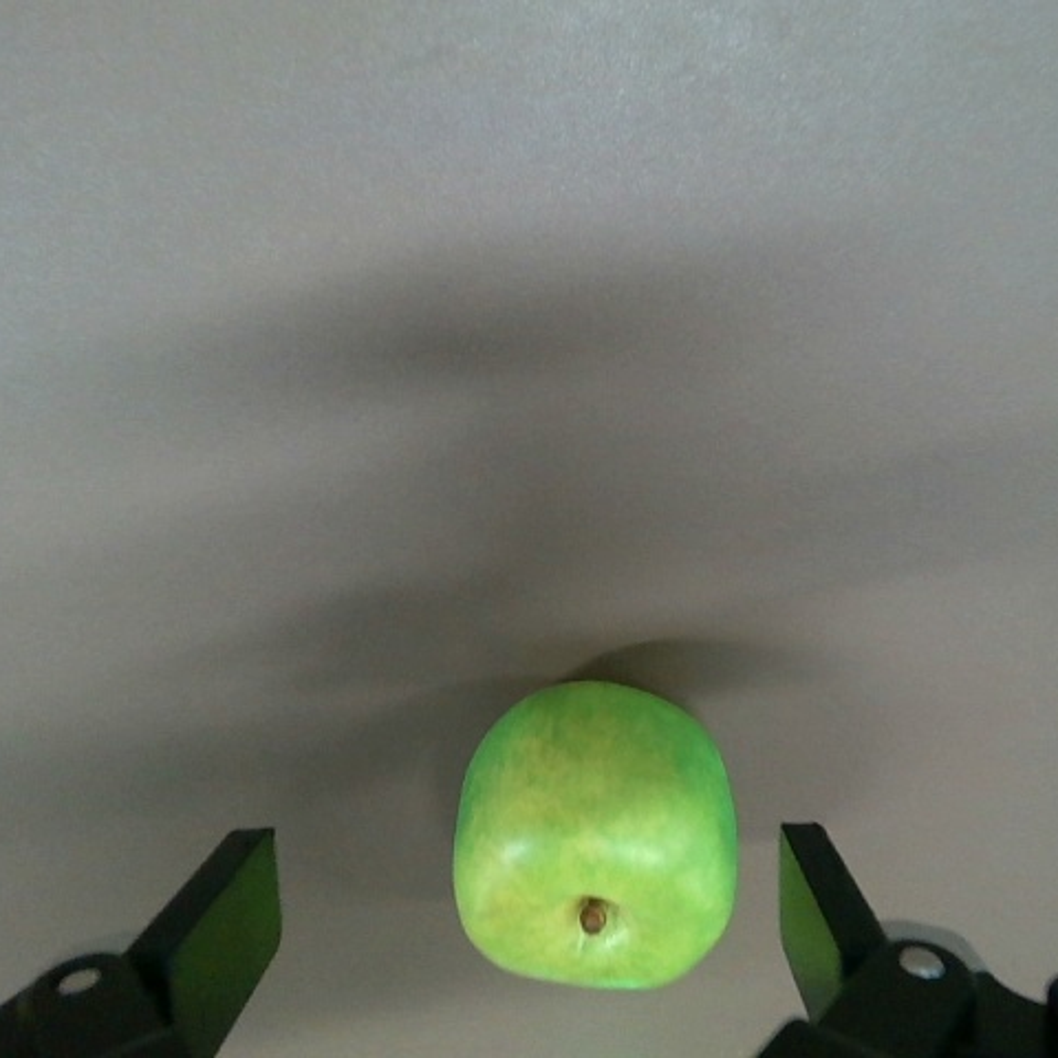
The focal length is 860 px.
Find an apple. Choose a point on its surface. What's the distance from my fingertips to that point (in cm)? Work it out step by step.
Where the fingertips would meet: pixel (528, 843), depth ≈ 16.4 cm
Apple: pixel (594, 862), depth ≈ 21.4 cm
Forward = object depth − fingertip depth = 21.4 − 16.4 = 5.0 cm
Right of the fingertips ≈ 1.3 cm
Down from the fingertips ≈ 2.3 cm
Distance = √(forward² + right² + down²) = √(5.0² + 1.3² + 2.3²) = 5.7 cm
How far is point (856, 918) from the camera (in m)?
0.116
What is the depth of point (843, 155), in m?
0.200
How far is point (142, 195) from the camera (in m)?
0.206
